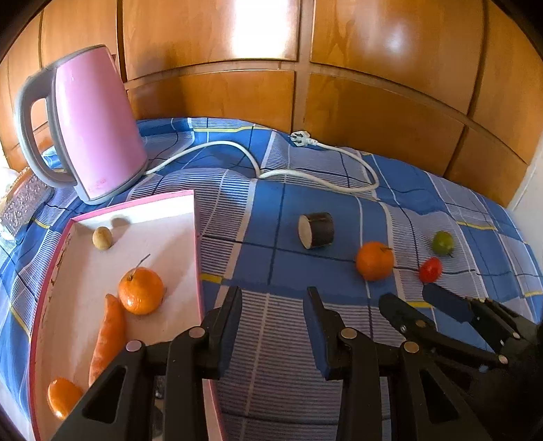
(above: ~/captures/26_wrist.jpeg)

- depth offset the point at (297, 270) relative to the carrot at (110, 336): 8.5 centimeters
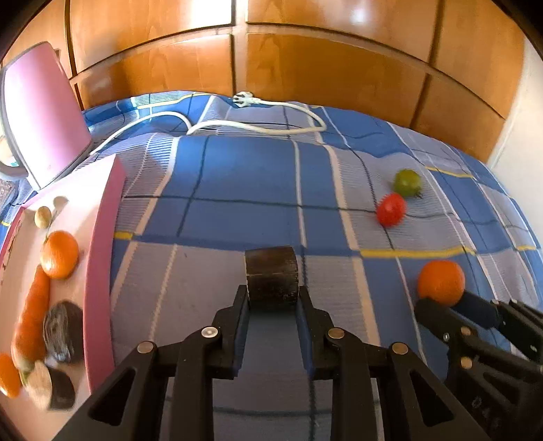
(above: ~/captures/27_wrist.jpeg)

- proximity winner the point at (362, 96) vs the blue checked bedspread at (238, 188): The blue checked bedspread at (238, 188)
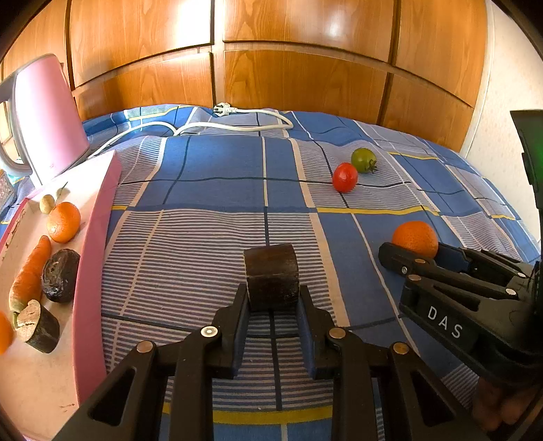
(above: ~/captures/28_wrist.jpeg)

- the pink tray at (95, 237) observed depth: 11.5 centimeters
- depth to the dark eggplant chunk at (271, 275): 9.9 centimeters
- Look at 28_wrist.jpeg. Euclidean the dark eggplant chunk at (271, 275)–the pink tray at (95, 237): 12.9 centimeters
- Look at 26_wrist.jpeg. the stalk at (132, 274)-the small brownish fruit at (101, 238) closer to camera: The stalk
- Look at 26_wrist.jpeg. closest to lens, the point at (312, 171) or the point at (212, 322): The point at (212, 322)
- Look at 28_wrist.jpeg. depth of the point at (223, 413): 6.6 centimeters
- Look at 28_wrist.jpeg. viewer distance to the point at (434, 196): 22.3 centimeters
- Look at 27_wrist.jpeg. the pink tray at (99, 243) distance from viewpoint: 11.0 centimeters
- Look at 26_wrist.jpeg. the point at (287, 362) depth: 13.0 centimeters
